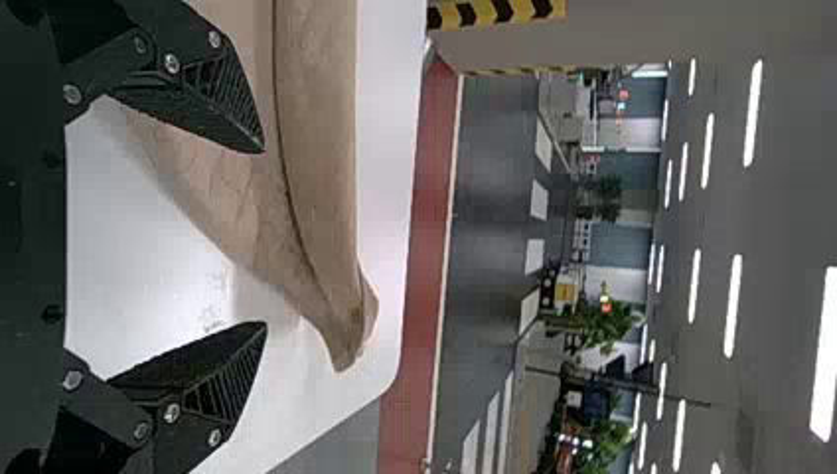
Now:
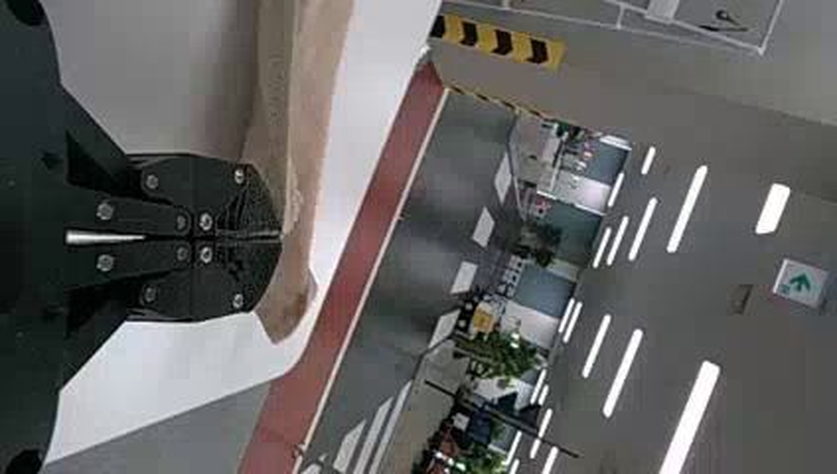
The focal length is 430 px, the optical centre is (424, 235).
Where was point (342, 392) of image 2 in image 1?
[448, 398]
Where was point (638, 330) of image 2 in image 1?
[737, 258]
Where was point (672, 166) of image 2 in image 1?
[719, 75]
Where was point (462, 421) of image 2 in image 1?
[575, 398]
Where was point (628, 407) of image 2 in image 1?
[749, 339]
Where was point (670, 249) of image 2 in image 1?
[746, 163]
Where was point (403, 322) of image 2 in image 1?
[487, 316]
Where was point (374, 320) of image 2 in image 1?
[457, 321]
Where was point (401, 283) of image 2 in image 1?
[474, 278]
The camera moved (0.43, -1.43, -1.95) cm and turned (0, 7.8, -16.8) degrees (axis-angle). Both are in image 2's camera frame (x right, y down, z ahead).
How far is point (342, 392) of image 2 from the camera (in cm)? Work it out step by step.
Match in image 1: (448, 398)
Lens distortion: small
With the camera's turn undone = (448, 398) rotated by (0, -7.8, 16.8) degrees = (342, 391)
Parallax in y = 391 - 392 = -1 px, too small to triangulate
Depth by eye: about 363.3 cm
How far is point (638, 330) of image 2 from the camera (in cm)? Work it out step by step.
Match in image 1: (737, 258)
Lens distortion: small
With the camera's turn undone = (737, 258) rotated by (0, -7.8, 16.8) degrees = (638, 330)
Parallax in x = 638 - 638 = 0 px, too small to triangulate
Depth by eye: about 595.1 cm
